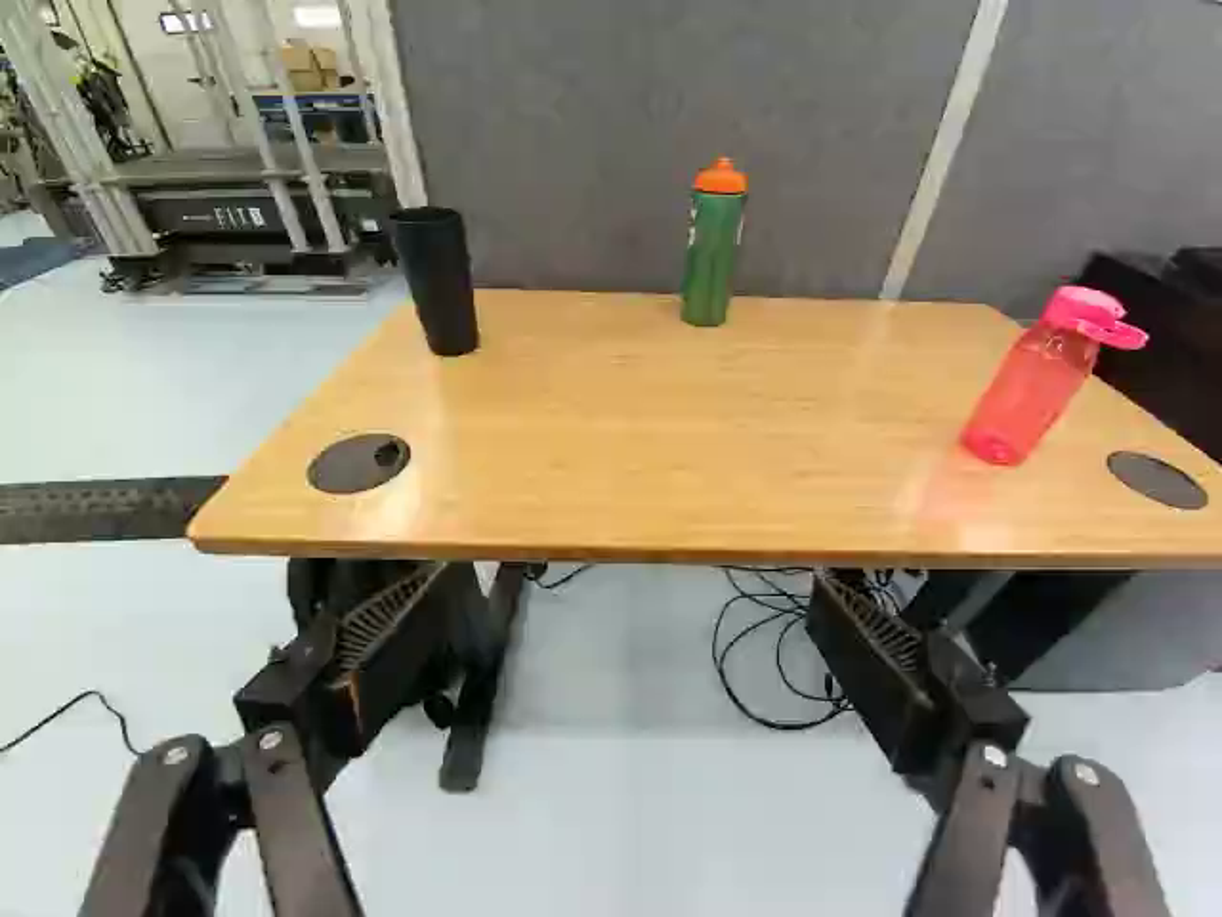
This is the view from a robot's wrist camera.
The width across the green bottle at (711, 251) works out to 7.0 cm.
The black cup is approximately 7.6 cm in width.
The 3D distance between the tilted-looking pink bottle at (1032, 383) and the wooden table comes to 37.5 cm.
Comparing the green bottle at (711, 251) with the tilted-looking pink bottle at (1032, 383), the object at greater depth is the green bottle.
